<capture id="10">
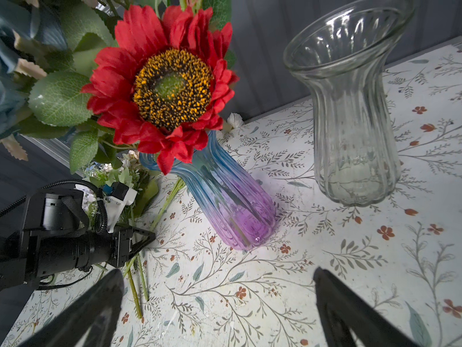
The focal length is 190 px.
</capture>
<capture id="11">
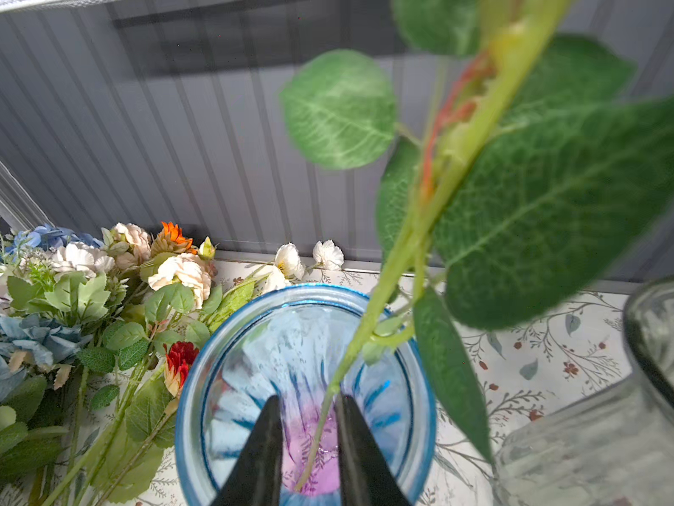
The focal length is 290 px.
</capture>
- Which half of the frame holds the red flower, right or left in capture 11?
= left
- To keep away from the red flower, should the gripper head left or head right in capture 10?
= left
